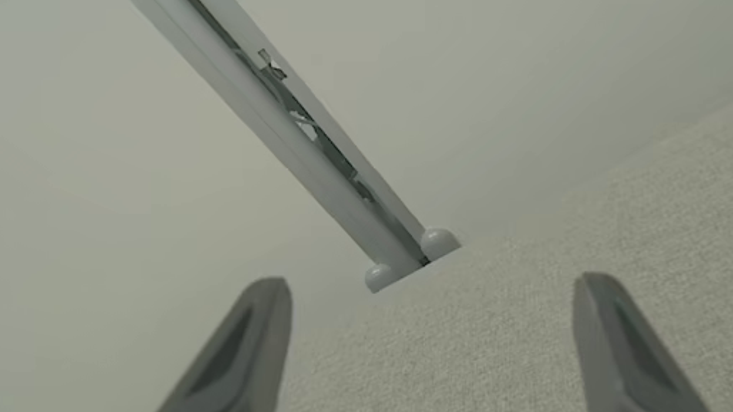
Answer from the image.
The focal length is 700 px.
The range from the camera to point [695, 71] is 25 in.
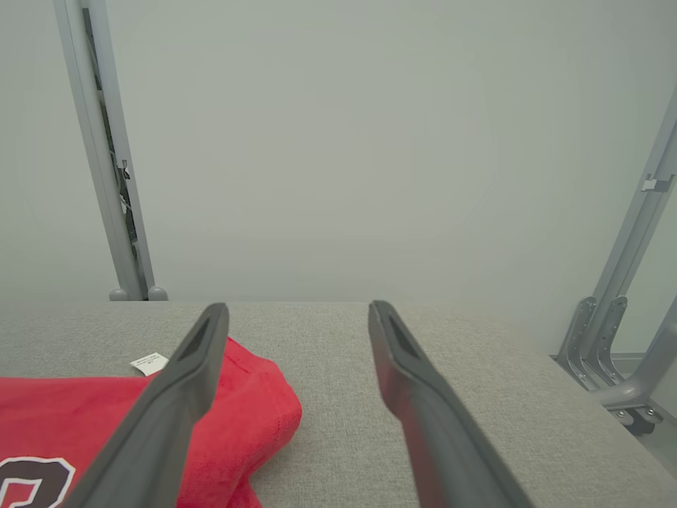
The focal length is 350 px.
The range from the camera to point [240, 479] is 7 in.
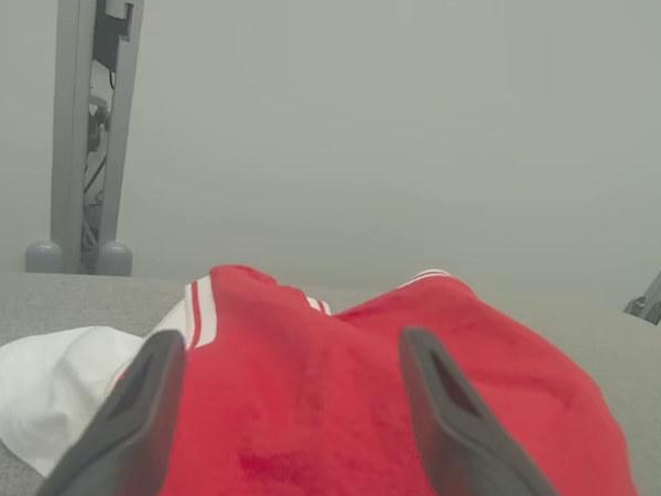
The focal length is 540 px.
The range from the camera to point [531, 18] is 27 in.
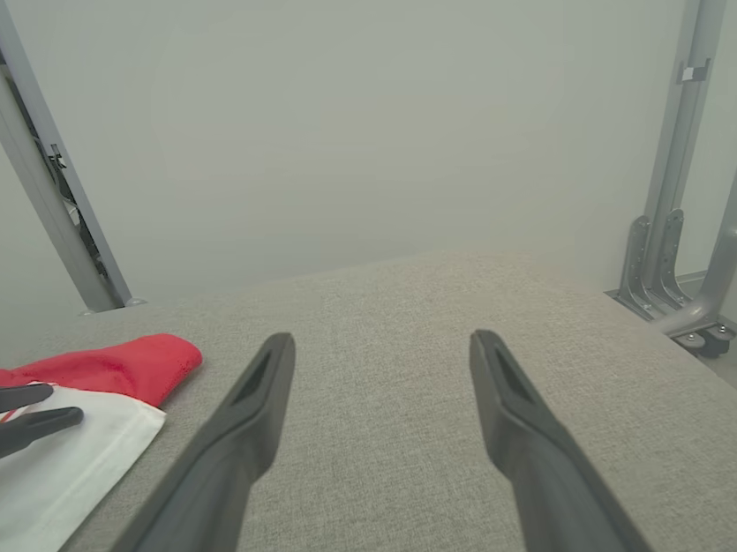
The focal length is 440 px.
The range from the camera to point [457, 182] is 30 in.
